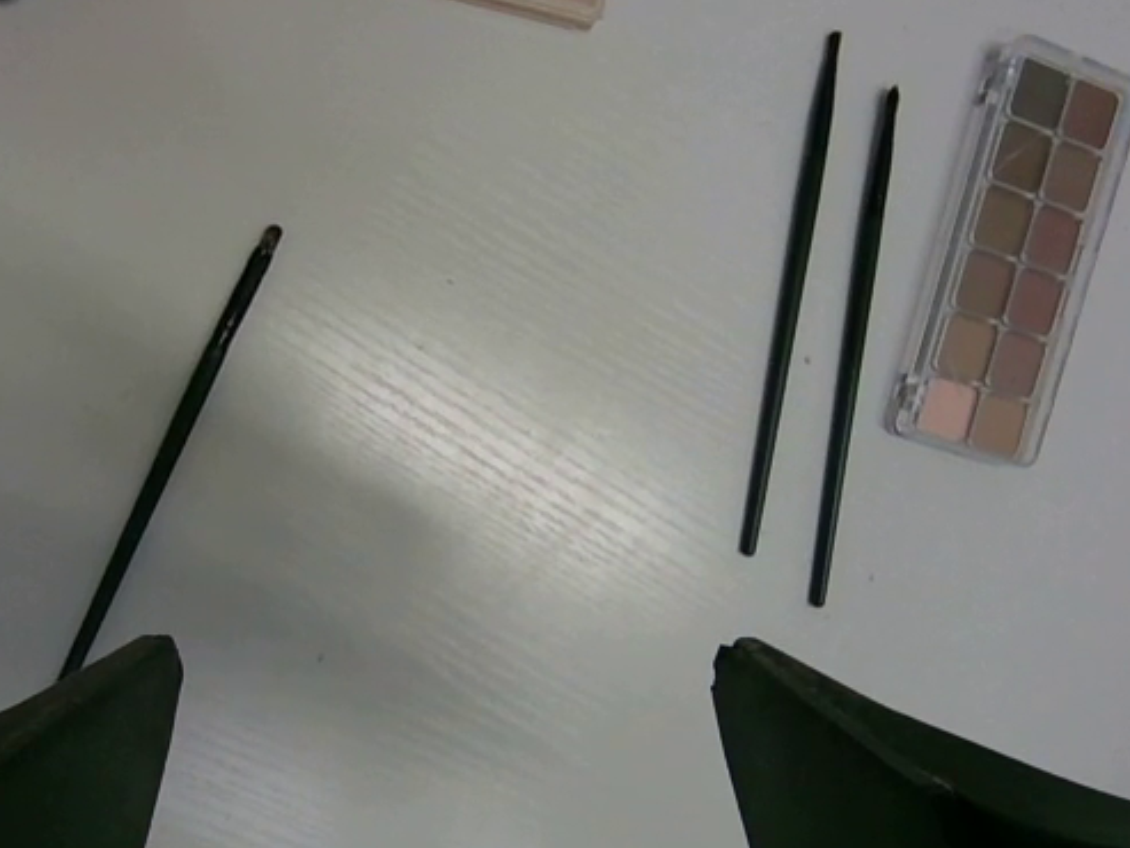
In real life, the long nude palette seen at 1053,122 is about 0.131m long.
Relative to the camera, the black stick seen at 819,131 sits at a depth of 0.277m.
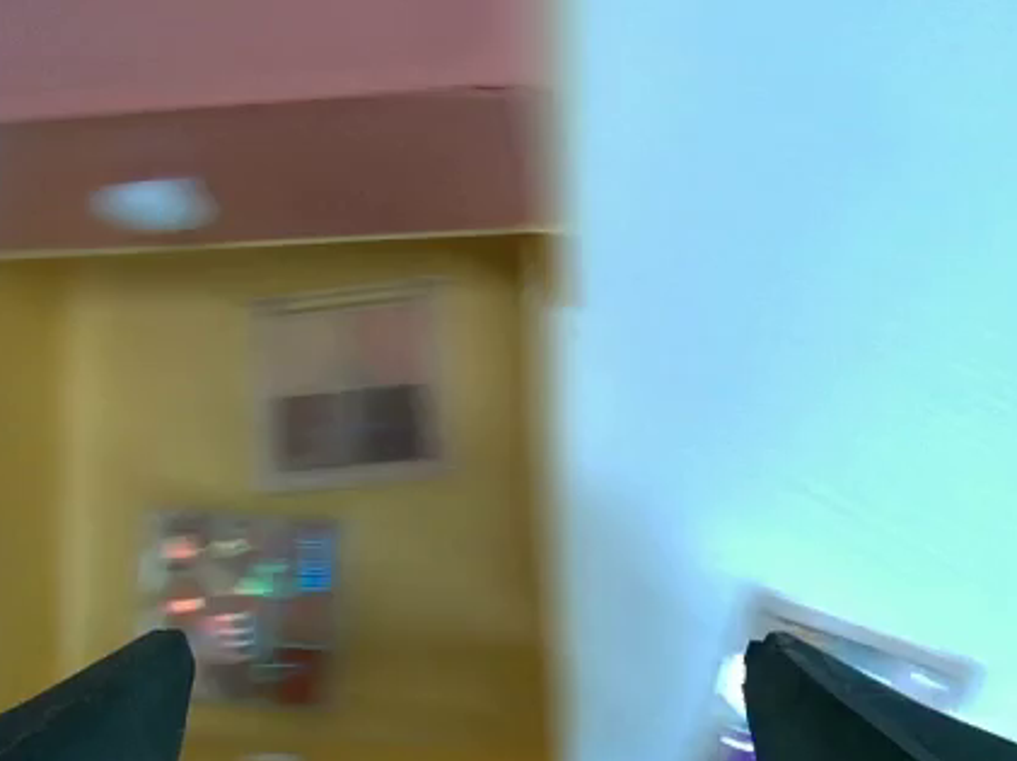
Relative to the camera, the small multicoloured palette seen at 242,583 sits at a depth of 0.326m.
